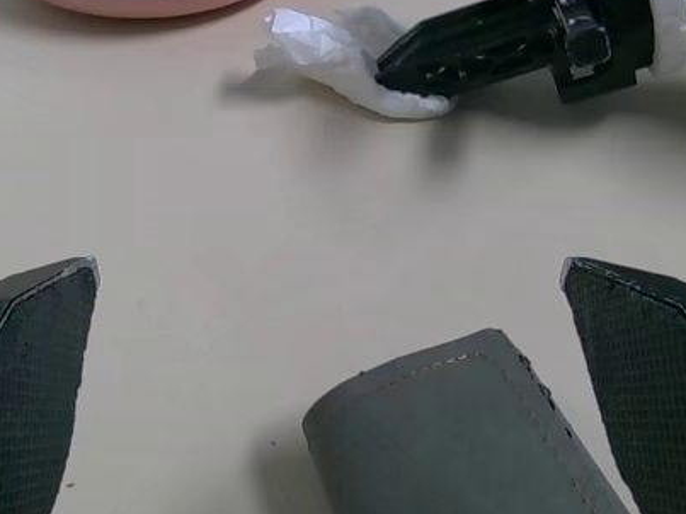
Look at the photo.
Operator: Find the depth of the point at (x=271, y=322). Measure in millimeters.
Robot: About 215 millimeters from the camera.
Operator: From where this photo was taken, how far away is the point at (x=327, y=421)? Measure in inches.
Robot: Estimated at 6.3 inches.
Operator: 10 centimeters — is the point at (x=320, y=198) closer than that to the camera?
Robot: No
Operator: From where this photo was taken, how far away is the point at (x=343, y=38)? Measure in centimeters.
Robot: Approximately 28.8 centimeters.
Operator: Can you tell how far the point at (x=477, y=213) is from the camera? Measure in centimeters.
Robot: The depth is 25.2 centimeters.
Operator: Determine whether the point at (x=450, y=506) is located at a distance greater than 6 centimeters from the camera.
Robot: Yes
